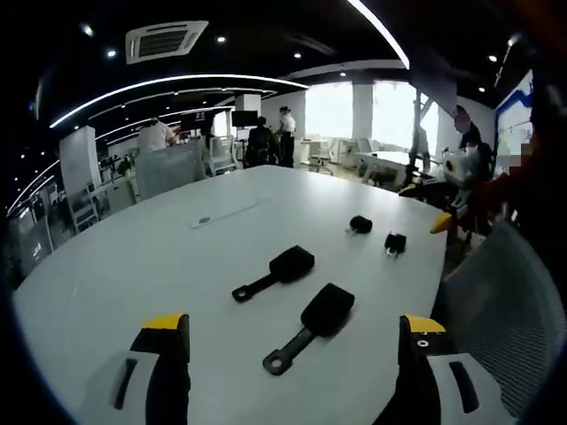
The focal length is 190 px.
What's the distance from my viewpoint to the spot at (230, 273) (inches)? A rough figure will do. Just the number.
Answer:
13
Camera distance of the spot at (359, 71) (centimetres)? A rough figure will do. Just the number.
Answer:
346
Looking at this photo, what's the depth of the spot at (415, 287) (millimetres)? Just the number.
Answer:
277
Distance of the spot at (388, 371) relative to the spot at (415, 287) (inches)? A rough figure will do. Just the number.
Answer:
7
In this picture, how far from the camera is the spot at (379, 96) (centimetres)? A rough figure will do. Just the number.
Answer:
354
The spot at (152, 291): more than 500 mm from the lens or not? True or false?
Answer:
false
